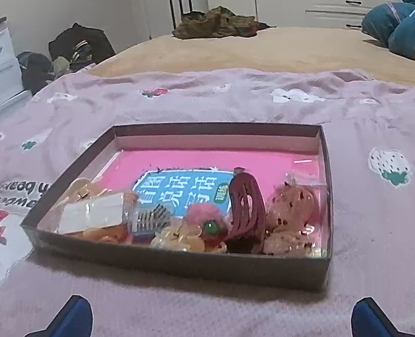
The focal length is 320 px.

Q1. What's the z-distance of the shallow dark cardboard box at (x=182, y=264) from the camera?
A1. 253 mm

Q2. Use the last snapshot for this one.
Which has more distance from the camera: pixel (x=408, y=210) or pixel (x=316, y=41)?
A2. pixel (x=316, y=41)

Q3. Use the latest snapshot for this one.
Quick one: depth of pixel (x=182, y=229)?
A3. 277 mm

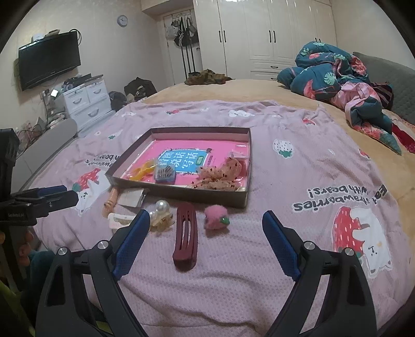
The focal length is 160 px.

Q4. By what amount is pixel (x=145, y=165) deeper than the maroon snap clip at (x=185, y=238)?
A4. 136 mm

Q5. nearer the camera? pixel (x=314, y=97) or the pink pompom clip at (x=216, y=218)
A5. the pink pompom clip at (x=216, y=218)

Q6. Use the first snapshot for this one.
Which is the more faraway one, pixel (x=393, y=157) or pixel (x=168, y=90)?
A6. pixel (x=168, y=90)

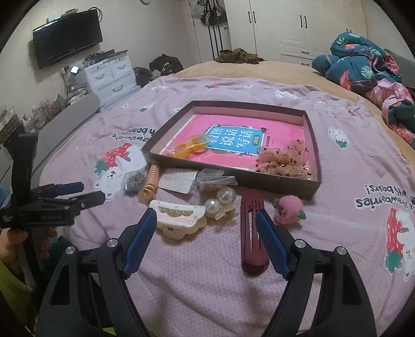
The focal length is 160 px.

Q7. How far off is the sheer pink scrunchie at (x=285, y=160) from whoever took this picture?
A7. 228 mm

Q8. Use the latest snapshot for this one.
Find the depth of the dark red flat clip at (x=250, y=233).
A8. 176 mm

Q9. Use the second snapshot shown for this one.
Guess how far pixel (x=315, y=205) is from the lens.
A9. 222 mm

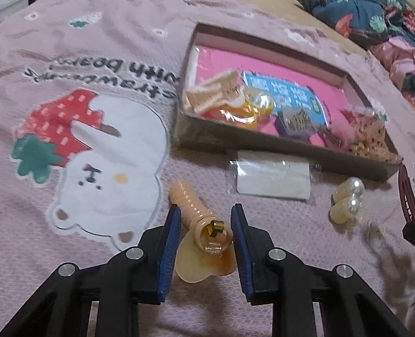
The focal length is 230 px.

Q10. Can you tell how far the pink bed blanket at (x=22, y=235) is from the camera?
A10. 114 mm

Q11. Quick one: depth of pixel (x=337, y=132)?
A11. 234 mm

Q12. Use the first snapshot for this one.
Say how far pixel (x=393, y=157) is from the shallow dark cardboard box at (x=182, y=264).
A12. 297 mm

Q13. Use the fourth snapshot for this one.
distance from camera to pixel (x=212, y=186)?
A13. 184 mm

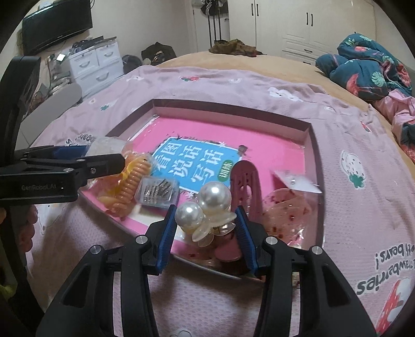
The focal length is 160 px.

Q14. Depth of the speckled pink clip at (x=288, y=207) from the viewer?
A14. 119 mm

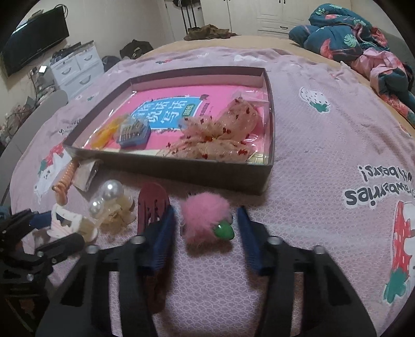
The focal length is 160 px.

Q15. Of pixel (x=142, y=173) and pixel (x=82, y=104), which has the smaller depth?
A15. pixel (x=142, y=173)

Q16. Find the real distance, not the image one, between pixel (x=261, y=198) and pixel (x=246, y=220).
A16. 38 mm

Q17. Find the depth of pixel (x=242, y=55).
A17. 386 mm

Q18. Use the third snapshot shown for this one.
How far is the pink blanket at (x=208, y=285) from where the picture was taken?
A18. 138 mm

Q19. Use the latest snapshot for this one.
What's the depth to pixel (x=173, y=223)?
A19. 122 mm

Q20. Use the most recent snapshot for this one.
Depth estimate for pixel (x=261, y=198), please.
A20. 128 mm

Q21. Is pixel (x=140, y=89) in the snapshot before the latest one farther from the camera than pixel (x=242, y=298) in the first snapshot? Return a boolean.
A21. true

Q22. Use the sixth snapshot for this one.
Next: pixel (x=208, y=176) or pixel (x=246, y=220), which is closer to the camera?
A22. pixel (x=246, y=220)

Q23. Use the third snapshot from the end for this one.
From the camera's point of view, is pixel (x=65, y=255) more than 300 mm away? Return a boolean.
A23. false

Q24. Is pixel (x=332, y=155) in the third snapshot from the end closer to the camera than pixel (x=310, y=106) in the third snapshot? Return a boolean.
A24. true

